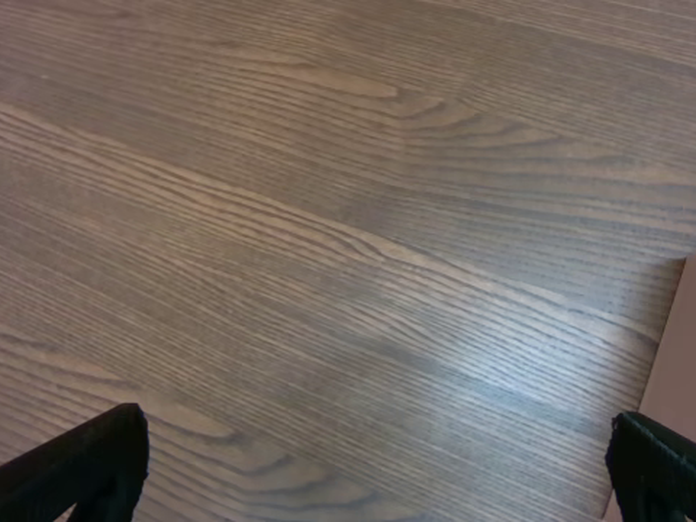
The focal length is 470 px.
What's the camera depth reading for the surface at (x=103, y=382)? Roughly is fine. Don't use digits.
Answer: Thirty-five centimetres.
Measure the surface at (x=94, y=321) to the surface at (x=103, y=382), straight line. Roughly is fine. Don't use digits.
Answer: Five centimetres.
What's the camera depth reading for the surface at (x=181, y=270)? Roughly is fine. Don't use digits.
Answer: Thirty-six centimetres.
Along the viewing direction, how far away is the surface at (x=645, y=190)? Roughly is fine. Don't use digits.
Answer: Thirty-two centimetres.
